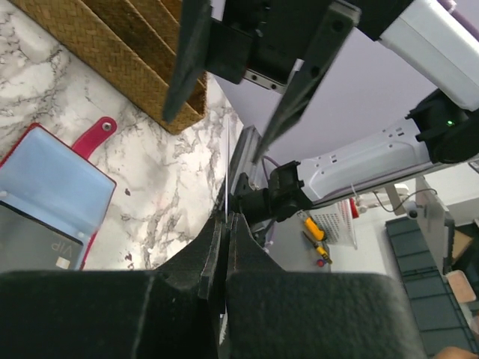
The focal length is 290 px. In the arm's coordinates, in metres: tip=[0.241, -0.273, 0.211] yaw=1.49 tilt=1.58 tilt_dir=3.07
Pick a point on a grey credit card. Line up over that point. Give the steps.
Grey credit card: pixel (32, 246)
Where the gripper would land: (29, 296)
Offset right in the picture ≈ -0.018 m
Offset up in the picture ≈ 0.033 m
Picture right, in the arm's axes = (cos(yaw), sin(yaw)) = (cos(1.49), sin(1.49)) = (0.081, 0.997)
Picture up, in the arm's axes = (-sin(yaw), cos(yaw)) = (-0.997, 0.081)
Move = offset right × picture right + offset up × picture up = -0.018 × (0.081, 0.997) + 0.033 × (-0.997, 0.081) = (-0.034, -0.015) m
New position = tip + move = (0.241, -0.273) + (-0.034, -0.015) = (0.207, -0.288) m
Length of the move = √((-0.034)² + (-0.015)²) = 0.037 m
Already lined up (within 0.02 m)? 0.037 ≥ 0.02, so no
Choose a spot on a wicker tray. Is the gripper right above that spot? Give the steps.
Wicker tray: pixel (108, 33)
Where the gripper would land: (29, 296)
Offset right in the picture ≈ -0.068 m (measured parallel to the ground, though from here the point appears right of the landing spot)
Offset up in the picture ≈ 0.265 m
Picture right, in the arm's axes = (cos(yaw), sin(yaw)) = (cos(1.49), sin(1.49)) = (0.081, 0.997)
Picture up, in the arm's axes = (-sin(yaw), cos(yaw)) = (-0.997, 0.081)
Move = offset right × picture right + offset up × picture up = -0.068 × (0.081, 0.997) + 0.265 × (-0.997, 0.081) = (-0.270, -0.046) m
New position = tip + move = (0.241, -0.273) + (-0.270, -0.046) = (-0.029, -0.319) m
Length of the move = √((-0.270)² + (-0.046)²) = 0.274 m
Lined up (within 0.02 m)? 0.274 ≥ 0.02, so no
